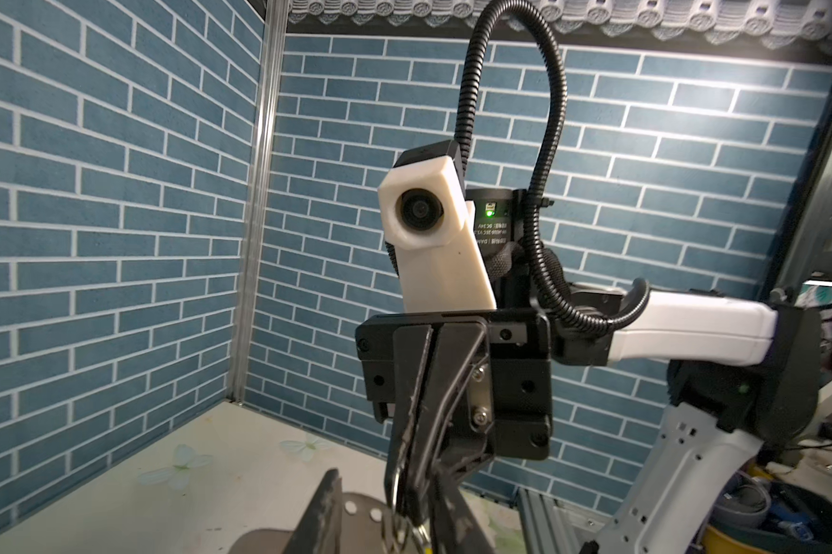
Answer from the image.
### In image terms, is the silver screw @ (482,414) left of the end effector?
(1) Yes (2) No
2

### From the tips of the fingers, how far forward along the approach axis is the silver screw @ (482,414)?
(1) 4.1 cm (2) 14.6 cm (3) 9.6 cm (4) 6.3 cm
1

